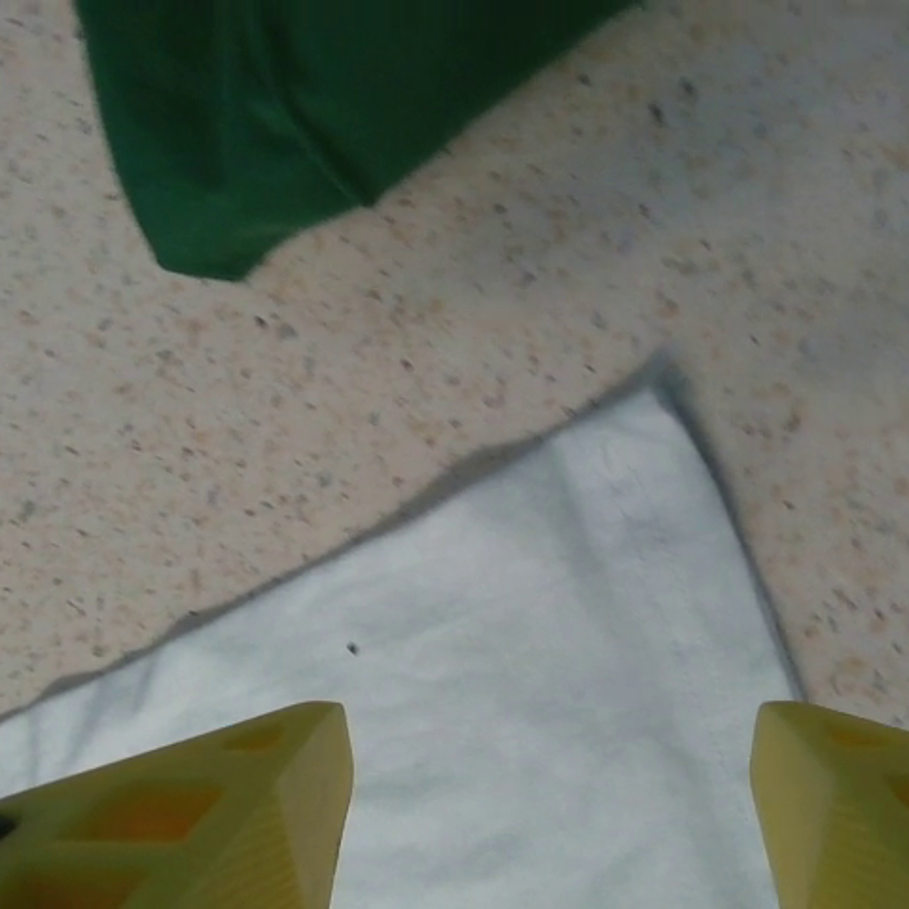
(1) Would the dark green t-shirt at 290,114 mostly fit inside a crop of the image's right half?
Solution: no
(2) If the dark green t-shirt at 290,114 gets towed away from the middle of the image, which side goes first, right or left?
Solution: left
